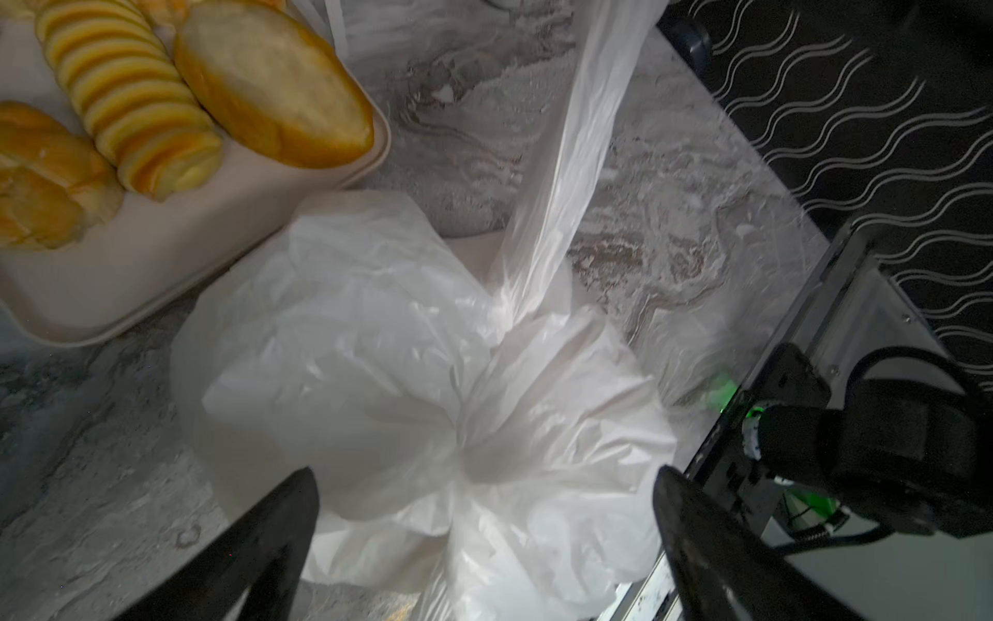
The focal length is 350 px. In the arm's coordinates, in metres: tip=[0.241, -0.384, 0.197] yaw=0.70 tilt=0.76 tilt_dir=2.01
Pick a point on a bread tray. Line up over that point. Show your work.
Bread tray: pixel (161, 257)
Going straight down, the gripper lands at: (426, 426)
Error right in the picture ≈ -0.190 m
Error up in the picture ≈ 0.109 m
Picture right, in the arm's axes = (cos(yaw), sin(yaw)) = (cos(0.70), sin(0.70)) = (0.765, 0.644)
Picture up, in the arm's axes = (-sin(yaw), cos(yaw)) = (-0.644, 0.765)
Move = error right · picture right + error up · picture up = -0.190 · (0.765, 0.644) + 0.109 · (-0.644, 0.765) = (-0.216, -0.039) m
New position = tip + move = (0.241, -0.384) + (-0.216, -0.039) = (0.025, -0.423) m
Distance to move = √((-0.216)² + (-0.039)²) = 0.219 m
Lined up already (within 0.02 m)? 0.219 ≥ 0.02, so no
